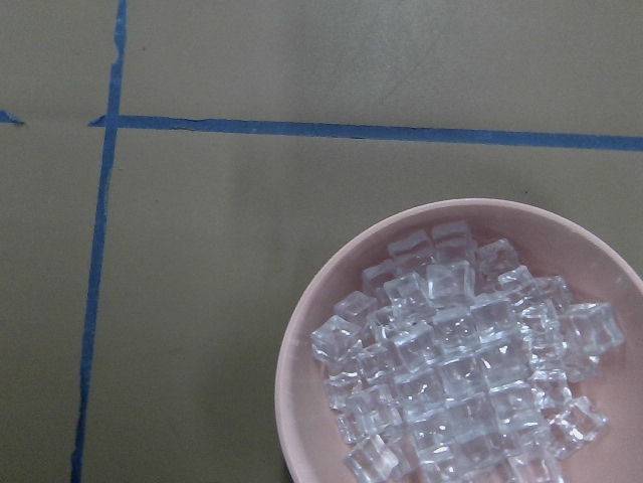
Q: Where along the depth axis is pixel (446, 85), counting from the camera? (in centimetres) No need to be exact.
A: 34 centimetres
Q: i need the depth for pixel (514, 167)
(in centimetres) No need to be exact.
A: 33 centimetres
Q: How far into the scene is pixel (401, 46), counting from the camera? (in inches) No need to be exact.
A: 14 inches
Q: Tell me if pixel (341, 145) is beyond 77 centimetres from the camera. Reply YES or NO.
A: NO
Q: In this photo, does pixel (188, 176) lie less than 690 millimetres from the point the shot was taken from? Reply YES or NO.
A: YES
